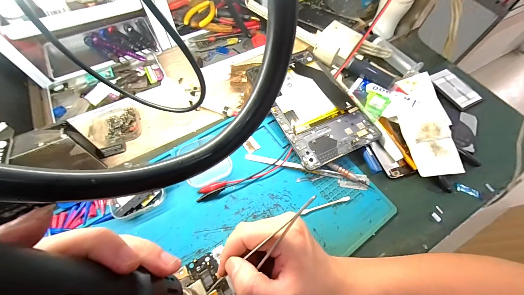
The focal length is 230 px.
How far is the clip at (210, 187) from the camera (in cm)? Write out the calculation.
Edges: (198, 192), (226, 181)
Actual size ~ 4.1 cm
Size in pixels = sqrt((226 - 198)**2 + (192 - 181)**2) = 30 px
Depth = focal length * actual size / size in pixels = 230 * 4.1 / 30 = 31.4 cm
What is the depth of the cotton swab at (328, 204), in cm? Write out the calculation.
Edges: (301, 213), (350, 197)
Actual size ~ 6.8 cm
Size in pixels = sqrt((350 - 301)**2 + (213 - 197)**2) = 52 px
Depth = focal length * actual size / size in pixels = 230 * 6.8 / 52 = 30.1 cm
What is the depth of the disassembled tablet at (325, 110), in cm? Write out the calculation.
Edges: (294, 54), (371, 142)
Actual size ~ 18.5 cm
Size in pixels = sqrt((371 - 294)**2 + (142 - 54)**2) = 117 px
Depth = focal length * actual size / size in pixels = 230 * 18.5 / 117 = 36.4 cm
